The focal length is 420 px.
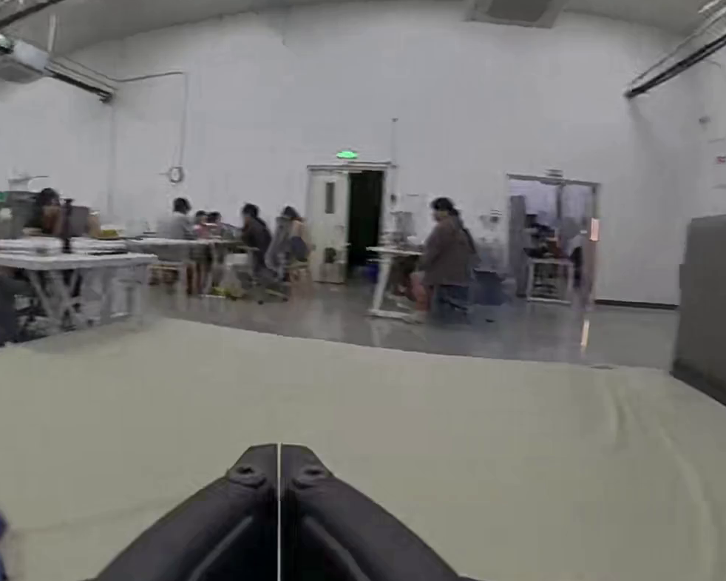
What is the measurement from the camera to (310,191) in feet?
23.807

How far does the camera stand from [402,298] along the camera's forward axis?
489.3 cm

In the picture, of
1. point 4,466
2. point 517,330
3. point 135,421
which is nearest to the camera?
point 4,466

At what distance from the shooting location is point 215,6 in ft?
21.337

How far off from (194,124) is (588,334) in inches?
295.51

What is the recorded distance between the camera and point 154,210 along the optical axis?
7574mm

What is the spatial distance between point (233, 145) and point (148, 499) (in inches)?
304.23

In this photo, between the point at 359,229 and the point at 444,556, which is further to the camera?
the point at 359,229

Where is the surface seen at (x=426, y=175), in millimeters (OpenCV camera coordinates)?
(1116, -1918, 6980)

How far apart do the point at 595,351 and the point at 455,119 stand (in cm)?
461.6

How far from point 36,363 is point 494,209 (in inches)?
274.91

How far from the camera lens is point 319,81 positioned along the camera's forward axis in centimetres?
696.6

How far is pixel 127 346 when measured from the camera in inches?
43.27

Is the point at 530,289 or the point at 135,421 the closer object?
the point at 135,421

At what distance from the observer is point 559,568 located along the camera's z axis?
40.7cm

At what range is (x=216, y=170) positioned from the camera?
24.089ft

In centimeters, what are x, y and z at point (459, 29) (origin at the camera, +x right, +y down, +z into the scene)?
(193.8, -457.7, 656.6)

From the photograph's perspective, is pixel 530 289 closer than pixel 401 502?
No

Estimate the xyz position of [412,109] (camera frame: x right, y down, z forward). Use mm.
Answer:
(956, -3096, 6863)

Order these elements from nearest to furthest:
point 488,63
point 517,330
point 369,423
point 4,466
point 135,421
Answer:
1. point 4,466
2. point 135,421
3. point 369,423
4. point 517,330
5. point 488,63

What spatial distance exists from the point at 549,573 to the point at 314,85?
25.519 feet

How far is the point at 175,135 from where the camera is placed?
7.347 meters

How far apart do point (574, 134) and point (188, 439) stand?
776.1 cm
